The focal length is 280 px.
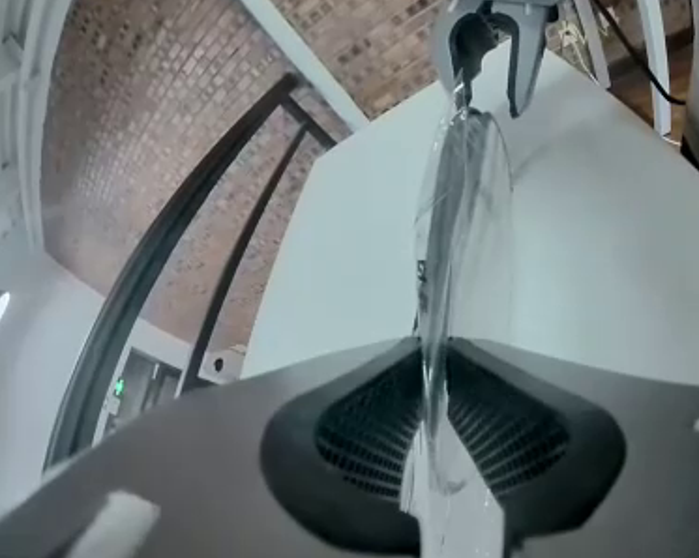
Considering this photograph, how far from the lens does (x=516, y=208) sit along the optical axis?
229mm

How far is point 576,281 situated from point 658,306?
2.41 inches

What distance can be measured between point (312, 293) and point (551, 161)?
1.153ft

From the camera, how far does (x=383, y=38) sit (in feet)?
3.236

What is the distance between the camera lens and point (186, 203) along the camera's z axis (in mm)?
738

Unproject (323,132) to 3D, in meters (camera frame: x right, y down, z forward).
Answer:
(-0.159, -0.711, 1.296)

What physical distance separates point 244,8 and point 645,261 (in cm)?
165.7

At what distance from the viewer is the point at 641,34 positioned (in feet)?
1.742

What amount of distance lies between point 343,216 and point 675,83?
1.705 meters

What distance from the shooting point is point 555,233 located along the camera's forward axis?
0.191 meters

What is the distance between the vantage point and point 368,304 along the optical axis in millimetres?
329

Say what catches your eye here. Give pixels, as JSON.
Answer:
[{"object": "plastic bag", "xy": [450, 188]}]

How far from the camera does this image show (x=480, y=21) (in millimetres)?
160

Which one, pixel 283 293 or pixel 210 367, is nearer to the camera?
pixel 283 293

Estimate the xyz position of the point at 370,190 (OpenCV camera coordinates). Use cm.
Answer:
(3.0, -14.3, 44.5)

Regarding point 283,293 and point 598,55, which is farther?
point 598,55

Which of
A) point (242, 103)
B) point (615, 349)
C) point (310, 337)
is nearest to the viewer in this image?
point (615, 349)

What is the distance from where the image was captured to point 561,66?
9.63 inches
